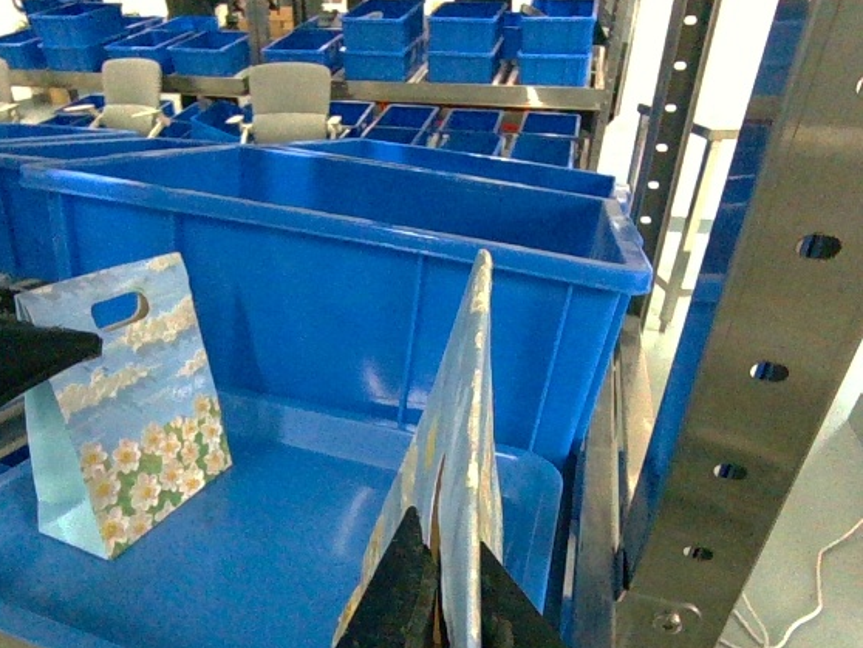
From the image, the width of the flower gift bag located at (127, 407) is estimated at 12.4 cm.
Relative to the camera, the flower gift bag located at (127, 407) sits at a depth of 35.9 cm.
